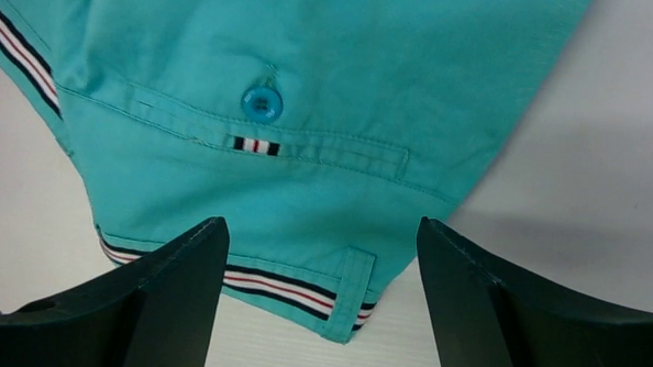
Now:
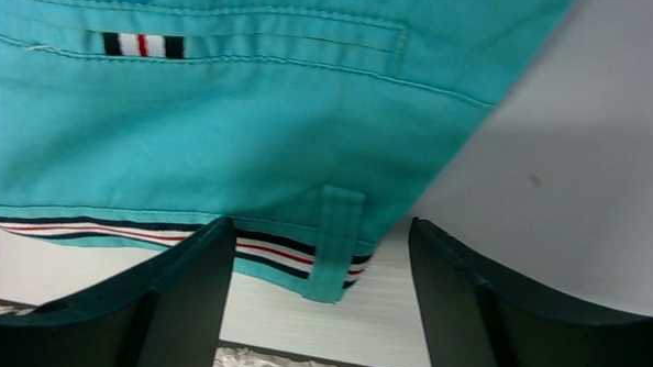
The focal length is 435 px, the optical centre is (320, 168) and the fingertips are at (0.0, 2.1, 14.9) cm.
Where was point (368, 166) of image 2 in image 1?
[379, 236]
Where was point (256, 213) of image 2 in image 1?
[297, 264]
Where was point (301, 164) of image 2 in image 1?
[336, 230]
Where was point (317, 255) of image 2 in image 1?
[336, 300]
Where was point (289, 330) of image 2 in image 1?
out of view
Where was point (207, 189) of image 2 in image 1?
[269, 242]
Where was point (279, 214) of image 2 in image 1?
[313, 265]
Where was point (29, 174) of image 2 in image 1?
[156, 217]
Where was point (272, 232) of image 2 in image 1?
[306, 279]
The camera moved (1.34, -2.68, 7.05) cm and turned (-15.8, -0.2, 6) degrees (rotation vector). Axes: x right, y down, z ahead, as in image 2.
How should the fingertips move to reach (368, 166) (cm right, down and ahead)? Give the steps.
In image 1: (379, 236)
Lens distortion: small
With the camera's turn undone = (379, 236) rotated by (15.8, 0.2, -6) degrees = (381, 109)
Parallax in y = 109 - 166 = -57 px
Pixels from centre = 109 - 168 = -59 px
Depth = (focal length * move down - pixels from centre * move ahead) / parallax = (435 * (-2.68) - (-59) * 7.05) / (-57) = (-1165.8 - (-415.95)) / (-57) = -749.85 / (-57) = 13.2 cm
Right of the camera = (x - centre x) * depth / focal length = (368 - 320) * 13.2 / 435 = 1.5 cm
Down from the camera = (y - centre y) * depth / focal length = (166 - 168) * 13.2 / 435 = -0.1 cm
Offset = (right, down, depth) - fingertips = (1.5, -0.1, 13.2) - (0.0, 2.1, 14.9) = (1.5, -2.2, -1.7) cm
Between the fingers? no
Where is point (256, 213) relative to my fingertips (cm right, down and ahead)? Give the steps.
In image 1: (297, 264)
Lens distortion: small
With the camera's turn undone = (297, 264) rotated by (15.8, 0.2, -6) degrees = (303, 144)
Parallax in y = 144 - 213 = -69 px
Pixels from centre = 144 - 168 = -24 px
Depth = (focal length * move down - pixels from centre * move ahead) / parallax = (435 * (-2.68) - (-24) * 7.05) / (-69) = (-1165.8 - (-169.2)) / (-69) = -996.6 / (-69) = 14.4 cm
Right of the camera = (x - centre x) * depth / focal length = (256 - 320) * 14.4 / 435 = -2.1 cm
Down from the camera = (y - centre y) * depth / focal length = (213 - 168) * 14.4 / 435 = 1.5 cm
Offset = (right, down, depth) - fingertips = (-2.1, 1.5, 14.4) - (0.0, 2.1, 14.9) = (-2.1, -0.6, -0.5) cm
Between the fingers? maybe
